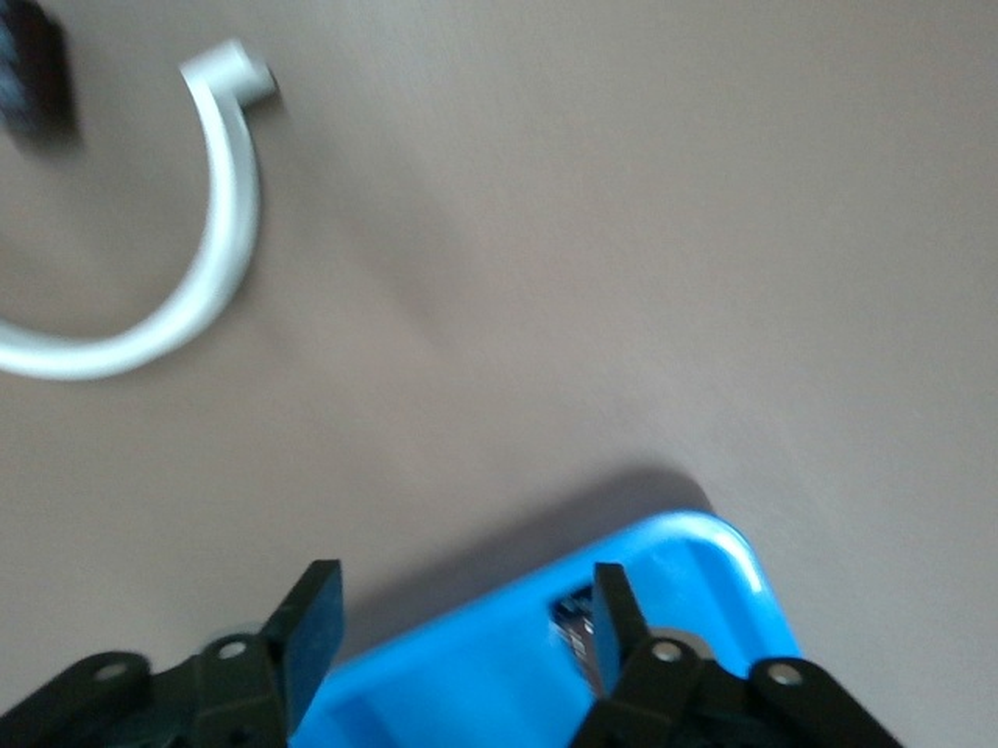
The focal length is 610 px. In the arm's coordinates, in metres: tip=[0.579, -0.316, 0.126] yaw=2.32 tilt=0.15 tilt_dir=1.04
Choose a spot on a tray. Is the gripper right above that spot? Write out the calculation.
Tray: pixel (685, 569)
Going straight down, the gripper lands at: (470, 447)
Gap right in the picture ≈ 0.109 m
Gap up in the picture ≈ -0.070 m
Picture right, in the arm's axes = (cos(yaw), sin(yaw)) = (cos(2.32), sin(2.32)) = (-0.681, 0.732)
Picture up, in the arm's axes = (-sin(yaw), cos(yaw)) = (-0.732, -0.681)
Move = gap right × picture right + gap up × picture up = 0.109 × (-0.681, 0.732) + (-0.070) × (-0.732, -0.681) = (-0.023, 0.127) m
New position = tip + move = (0.579, -0.316) + (-0.023, 0.127) = (0.556, -0.189) m
Distance to move = √((-0.023)² + 0.127²) = 0.129 m
Lined up (within 0.02 m)? 0.129 ≥ 0.02, so no
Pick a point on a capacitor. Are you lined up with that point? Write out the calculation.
Capacitor: pixel (573, 627)
Going straight down, the gripper lands at: (470, 447)
Gap right in the picture ≈ 0.049 m
Gap up in the picture ≈ -0.089 m
Picture right, in the arm's axes = (cos(yaw), sin(yaw)) = (cos(2.32), sin(2.32)) = (-0.681, 0.732)
Picture up, in the arm's axes = (-sin(yaw), cos(yaw)) = (-0.732, -0.681)
Move = gap right × picture right + gap up × picture up = 0.049 × (-0.681, 0.732) + (-0.089) × (-0.732, -0.681) = (0.032, 0.096) m
New position = tip + move = (0.579, -0.316) + (0.032, 0.096) = (0.611, -0.220) m
Distance to move = √(0.032² + 0.096²) = 0.101 m
Lined up (within 0.02 m)? 0.101 ≥ 0.02, so no
